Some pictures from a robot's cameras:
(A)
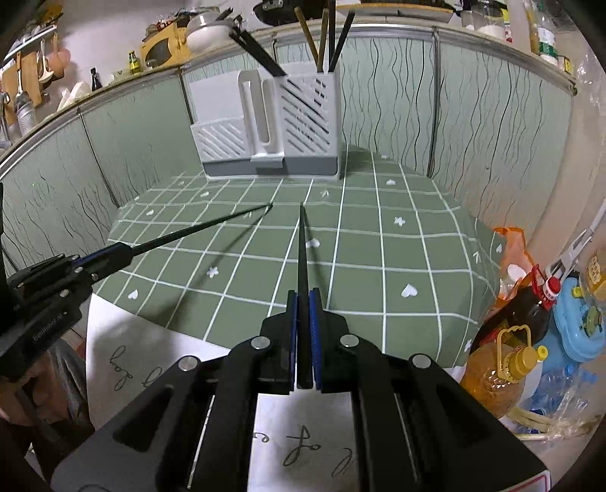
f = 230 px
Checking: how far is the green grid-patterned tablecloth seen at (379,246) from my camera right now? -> Maybe 234 millimeters.
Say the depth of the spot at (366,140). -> The camera is 600 millimeters from the spot at (366,140).
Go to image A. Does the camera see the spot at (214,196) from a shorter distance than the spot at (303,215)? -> No.
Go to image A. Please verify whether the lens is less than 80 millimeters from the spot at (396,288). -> No.
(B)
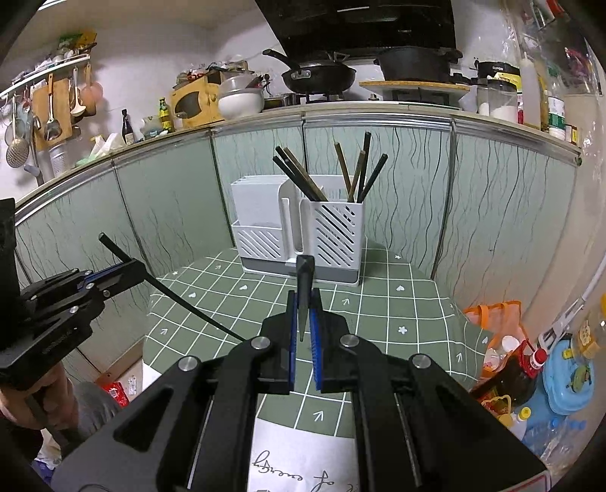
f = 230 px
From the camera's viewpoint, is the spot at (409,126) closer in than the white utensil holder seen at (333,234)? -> No.
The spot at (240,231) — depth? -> About 424 millimeters from the camera.
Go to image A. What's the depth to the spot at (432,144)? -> The camera is 507 millimeters from the spot at (432,144).
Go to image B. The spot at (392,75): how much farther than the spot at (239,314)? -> The spot at (392,75) is farther by 270 millimeters.
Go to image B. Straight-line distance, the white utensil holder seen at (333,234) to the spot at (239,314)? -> ~209 millimeters
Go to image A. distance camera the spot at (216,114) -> Roughly 321 millimeters.
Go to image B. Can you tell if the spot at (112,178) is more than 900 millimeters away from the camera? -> No.
